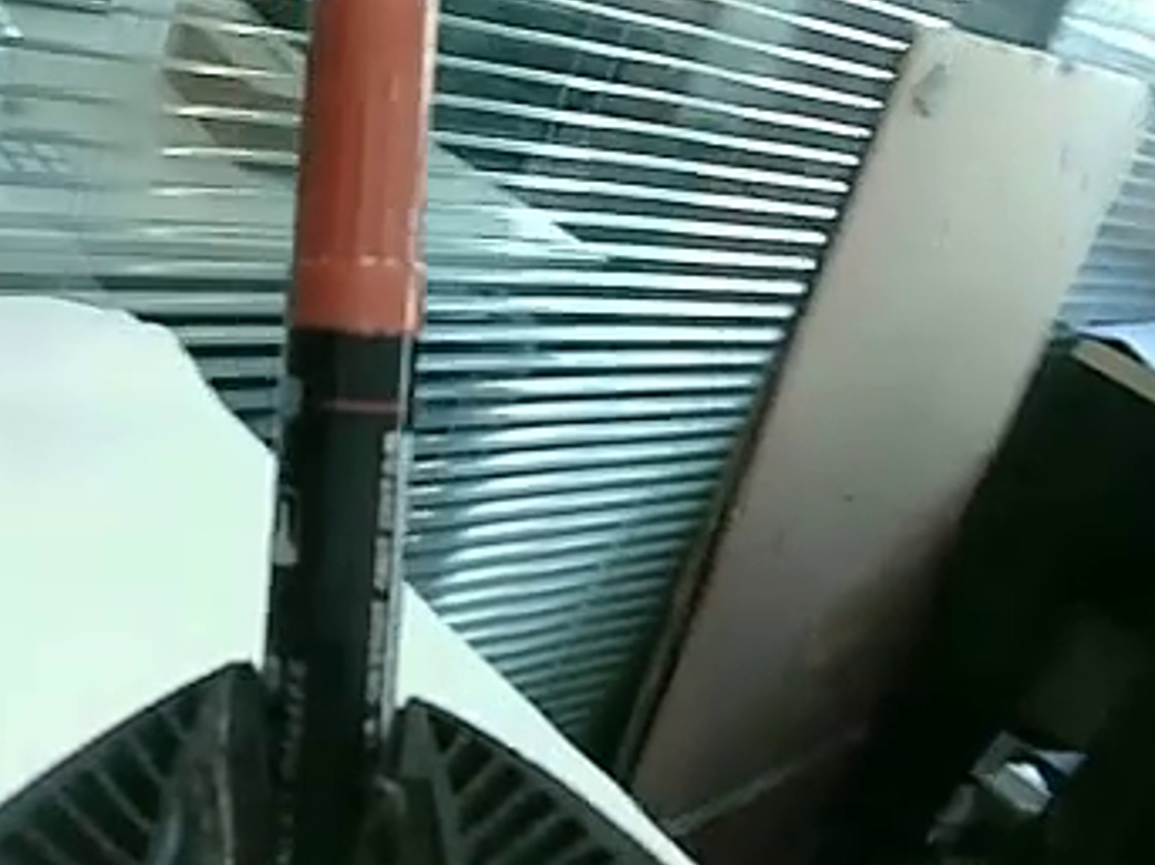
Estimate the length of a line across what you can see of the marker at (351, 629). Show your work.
True size ≈ 1.1 cm
Endpoints: (268, 624), (399, 633)
Apparent size = √((399 - 268)² + (633 - 624)²) = 131 px
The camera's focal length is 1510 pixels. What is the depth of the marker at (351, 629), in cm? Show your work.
Depth = focal length × true size / apparent size = 1510 × 1.1 / 131 = 12.7 cm
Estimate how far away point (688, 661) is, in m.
1.179
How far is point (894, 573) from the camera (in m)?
1.338
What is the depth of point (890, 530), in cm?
128.7
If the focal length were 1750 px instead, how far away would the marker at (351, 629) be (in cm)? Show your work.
Depth = focal length × true size / apparent size = 1750 × 1.1 / 131 = 14.7 cm
